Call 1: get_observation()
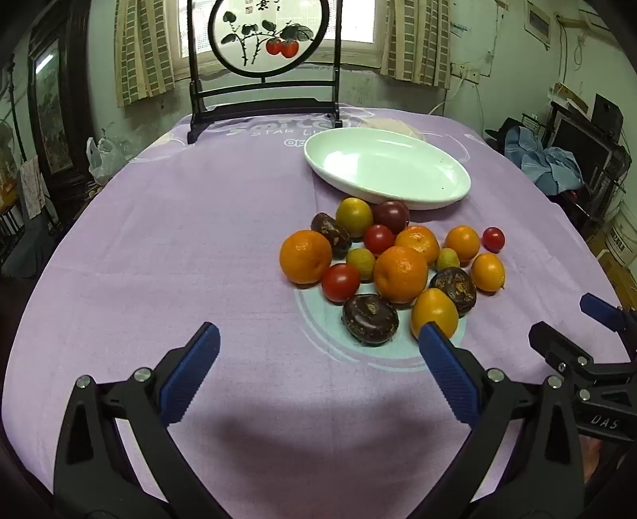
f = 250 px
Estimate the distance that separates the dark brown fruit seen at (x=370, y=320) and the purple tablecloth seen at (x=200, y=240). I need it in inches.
7.4 in
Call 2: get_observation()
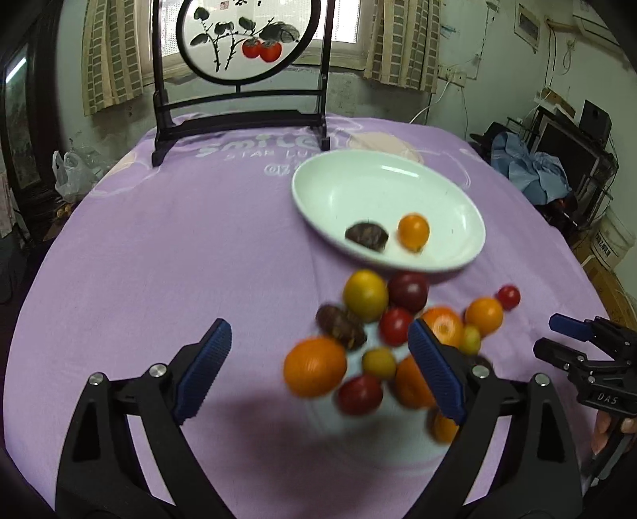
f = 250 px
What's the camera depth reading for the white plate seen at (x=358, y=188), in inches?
13.1 in
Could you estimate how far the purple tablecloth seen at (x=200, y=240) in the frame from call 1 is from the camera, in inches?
9.4 in
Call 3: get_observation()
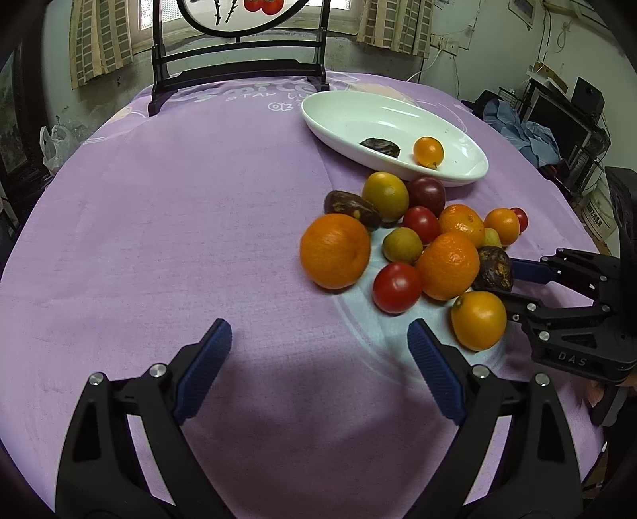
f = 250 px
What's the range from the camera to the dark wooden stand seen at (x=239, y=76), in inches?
15.1 in
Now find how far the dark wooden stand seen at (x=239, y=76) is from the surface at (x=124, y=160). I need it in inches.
12.2 in
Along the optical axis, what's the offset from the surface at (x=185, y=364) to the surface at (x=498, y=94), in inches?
34.0 in
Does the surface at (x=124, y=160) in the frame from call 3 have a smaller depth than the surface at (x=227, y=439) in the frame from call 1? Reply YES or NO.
NO
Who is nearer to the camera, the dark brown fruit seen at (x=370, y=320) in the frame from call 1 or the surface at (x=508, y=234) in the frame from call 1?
the dark brown fruit seen at (x=370, y=320) in the frame from call 1
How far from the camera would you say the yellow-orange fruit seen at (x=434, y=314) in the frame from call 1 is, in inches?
6.0 in
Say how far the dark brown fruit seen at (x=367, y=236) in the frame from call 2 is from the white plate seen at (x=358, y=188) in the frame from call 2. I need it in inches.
5.2 in
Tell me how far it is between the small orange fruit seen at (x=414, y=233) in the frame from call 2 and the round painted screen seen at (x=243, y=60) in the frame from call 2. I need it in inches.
16.8 in
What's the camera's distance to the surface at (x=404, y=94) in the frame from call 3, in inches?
17.4 in
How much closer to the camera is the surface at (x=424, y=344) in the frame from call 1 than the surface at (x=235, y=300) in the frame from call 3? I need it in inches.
1.5 in
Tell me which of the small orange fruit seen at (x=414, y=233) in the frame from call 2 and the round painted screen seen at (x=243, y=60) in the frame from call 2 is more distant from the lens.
the round painted screen
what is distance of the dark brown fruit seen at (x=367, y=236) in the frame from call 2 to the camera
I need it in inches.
8.9 in
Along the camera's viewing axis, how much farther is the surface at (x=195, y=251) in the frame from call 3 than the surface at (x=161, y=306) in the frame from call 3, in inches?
1.1 in
